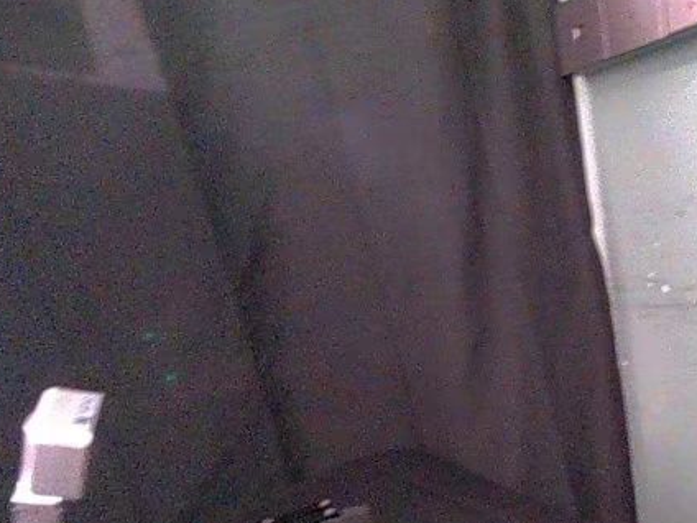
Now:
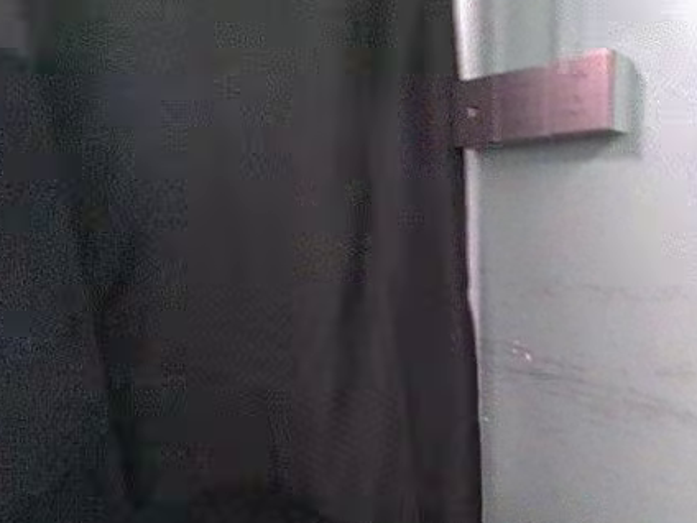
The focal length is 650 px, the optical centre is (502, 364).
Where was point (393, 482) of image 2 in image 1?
[536, 437]
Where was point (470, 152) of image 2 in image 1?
[579, 78]
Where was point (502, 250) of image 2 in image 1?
[624, 178]
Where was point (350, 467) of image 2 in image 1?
[492, 425]
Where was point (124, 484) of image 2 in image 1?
[282, 454]
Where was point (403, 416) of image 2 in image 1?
[539, 368]
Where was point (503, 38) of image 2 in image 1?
out of view
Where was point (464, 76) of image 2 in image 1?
out of view
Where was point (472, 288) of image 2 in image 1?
[596, 225]
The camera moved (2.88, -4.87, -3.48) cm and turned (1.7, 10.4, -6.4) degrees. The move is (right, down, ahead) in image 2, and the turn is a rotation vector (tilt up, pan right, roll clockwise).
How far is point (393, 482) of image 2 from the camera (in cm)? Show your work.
In image 1: (536, 437)
Lens distortion: small
Corrected for the turn = (536, 437) rotated by (-1.7, -10.4, 6.4) degrees = (408, 454)
Disparity in y = 454 - 482 = -28 px
Pixels from centre = 454 - 364 = 90 px
Depth = (focal length * move down - pixels from centre * move ahead) / disparity = (650 * (-4.87) - 90 * (-3.48)) / (-28) = (-3165.5 - (-313.2)) / (-28) = -2852.3 / (-28) = 101.9 cm
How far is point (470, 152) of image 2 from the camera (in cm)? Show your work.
In image 1: (579, 78)
Lens distortion: small
Corrected for the turn = (579, 78) rotated by (-1.7, -10.4, 6.4) degrees = (490, 107)
Disparity in y = 107 - 152 = -45 px
Pixels from centre = 107 - 364 = -257 px
Depth = (focal length * move down - pixels from centre * move ahead) / disparity = (650 * (-4.87) - (-257) * (-3.48)) / (-45) = (-3165.5 - 894.36) / (-45) = -4059.86 / (-45) = 90.2 cm
